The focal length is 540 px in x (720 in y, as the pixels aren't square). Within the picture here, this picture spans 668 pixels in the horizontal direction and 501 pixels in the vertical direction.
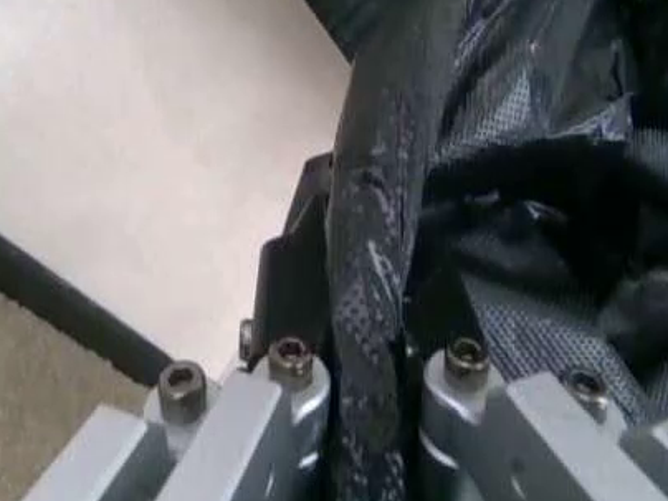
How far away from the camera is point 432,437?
0.092 meters

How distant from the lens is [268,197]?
19.08 inches

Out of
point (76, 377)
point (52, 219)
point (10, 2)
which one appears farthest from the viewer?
point (76, 377)

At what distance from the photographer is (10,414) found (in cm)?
49.6

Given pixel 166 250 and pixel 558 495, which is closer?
pixel 558 495

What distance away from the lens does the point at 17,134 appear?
41.7 cm

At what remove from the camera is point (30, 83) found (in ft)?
1.280

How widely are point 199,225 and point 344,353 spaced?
425 millimetres

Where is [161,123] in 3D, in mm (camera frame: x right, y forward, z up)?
(-139, 426, 77)

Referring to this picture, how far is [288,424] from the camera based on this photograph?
83mm

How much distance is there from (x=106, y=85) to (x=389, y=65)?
1.121 ft

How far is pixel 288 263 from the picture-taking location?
11.3cm

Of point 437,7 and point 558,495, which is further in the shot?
point 437,7

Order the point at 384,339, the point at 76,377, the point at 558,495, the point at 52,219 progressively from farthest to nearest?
the point at 76,377, the point at 52,219, the point at 384,339, the point at 558,495

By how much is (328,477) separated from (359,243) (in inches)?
1.25

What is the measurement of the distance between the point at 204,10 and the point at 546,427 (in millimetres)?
350

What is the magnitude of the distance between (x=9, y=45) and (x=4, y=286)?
226 mm

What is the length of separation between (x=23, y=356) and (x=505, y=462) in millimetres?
560

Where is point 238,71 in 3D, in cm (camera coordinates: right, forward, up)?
(-7.2, 40.4, 10.2)

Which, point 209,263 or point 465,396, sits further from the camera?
point 209,263

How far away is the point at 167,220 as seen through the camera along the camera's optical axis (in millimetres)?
492

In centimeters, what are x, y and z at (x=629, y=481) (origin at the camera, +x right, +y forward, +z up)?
(3.5, 6.6, -2.1)

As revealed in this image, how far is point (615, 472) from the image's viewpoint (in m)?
0.068
